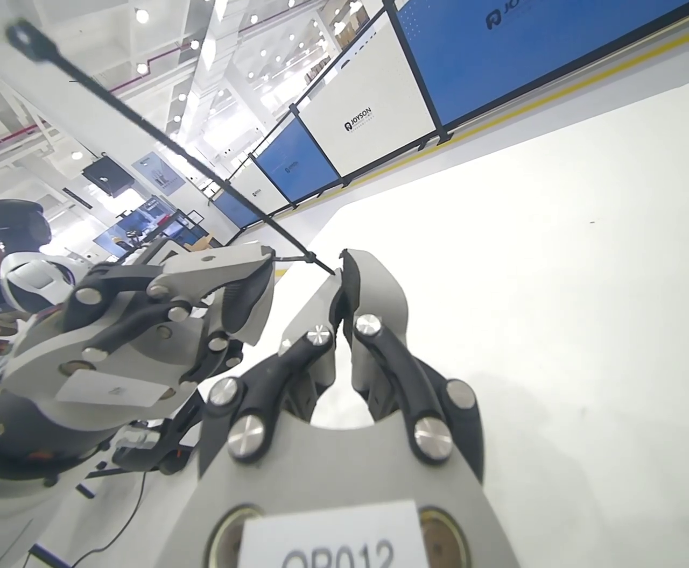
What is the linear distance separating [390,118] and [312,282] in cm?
231.1

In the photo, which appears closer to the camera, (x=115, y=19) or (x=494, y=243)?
(x=494, y=243)

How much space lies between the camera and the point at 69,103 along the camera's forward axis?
348.6 centimetres

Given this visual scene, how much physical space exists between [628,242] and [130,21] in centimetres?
647.4

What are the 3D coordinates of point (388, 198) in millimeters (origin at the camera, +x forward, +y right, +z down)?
(557, 94, -168)

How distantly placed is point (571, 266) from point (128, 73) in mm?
6843

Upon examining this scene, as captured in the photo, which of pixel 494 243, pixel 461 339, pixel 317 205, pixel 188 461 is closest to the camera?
pixel 461 339

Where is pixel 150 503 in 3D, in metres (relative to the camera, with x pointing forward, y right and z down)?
(1.328, -1.108, 1.298)

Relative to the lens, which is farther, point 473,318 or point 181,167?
point 181,167

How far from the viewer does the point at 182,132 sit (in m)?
5.086

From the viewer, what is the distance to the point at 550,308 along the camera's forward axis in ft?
0.669

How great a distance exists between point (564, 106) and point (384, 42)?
4.431ft

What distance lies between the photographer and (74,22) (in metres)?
3.350

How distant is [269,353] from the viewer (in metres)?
0.409

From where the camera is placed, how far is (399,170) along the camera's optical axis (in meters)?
2.248

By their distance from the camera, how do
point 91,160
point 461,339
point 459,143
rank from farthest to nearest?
point 91,160 → point 459,143 → point 461,339

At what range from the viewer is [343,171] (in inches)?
111.58

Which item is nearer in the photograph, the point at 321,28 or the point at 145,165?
the point at 145,165

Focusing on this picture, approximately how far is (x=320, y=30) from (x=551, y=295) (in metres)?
6.815

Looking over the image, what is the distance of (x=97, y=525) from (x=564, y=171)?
279.4 cm

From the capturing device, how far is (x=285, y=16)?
180.56 inches

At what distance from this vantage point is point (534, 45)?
5.167ft

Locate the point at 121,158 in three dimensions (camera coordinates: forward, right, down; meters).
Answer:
(3.914, -3.706, -1.859)
